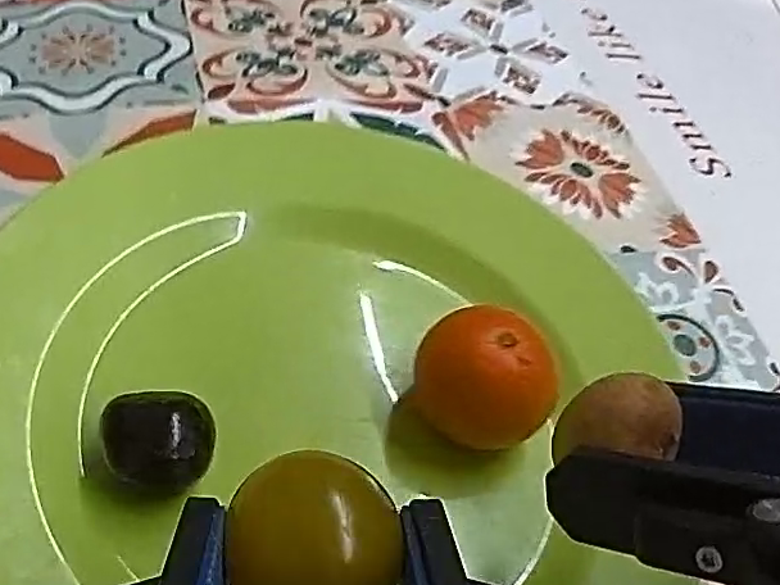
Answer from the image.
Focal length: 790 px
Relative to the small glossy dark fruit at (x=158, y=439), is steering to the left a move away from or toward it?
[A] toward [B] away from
A
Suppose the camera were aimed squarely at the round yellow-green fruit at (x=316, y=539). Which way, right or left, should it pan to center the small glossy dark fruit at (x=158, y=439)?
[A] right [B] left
B
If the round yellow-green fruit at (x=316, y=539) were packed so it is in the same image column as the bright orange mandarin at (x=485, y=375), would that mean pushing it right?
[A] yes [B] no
A
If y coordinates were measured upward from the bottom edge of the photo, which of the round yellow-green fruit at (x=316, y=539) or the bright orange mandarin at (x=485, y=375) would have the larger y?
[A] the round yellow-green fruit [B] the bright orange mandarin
B
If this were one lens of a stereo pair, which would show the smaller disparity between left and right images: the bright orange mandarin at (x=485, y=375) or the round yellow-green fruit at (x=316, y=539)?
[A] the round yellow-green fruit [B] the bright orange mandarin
B
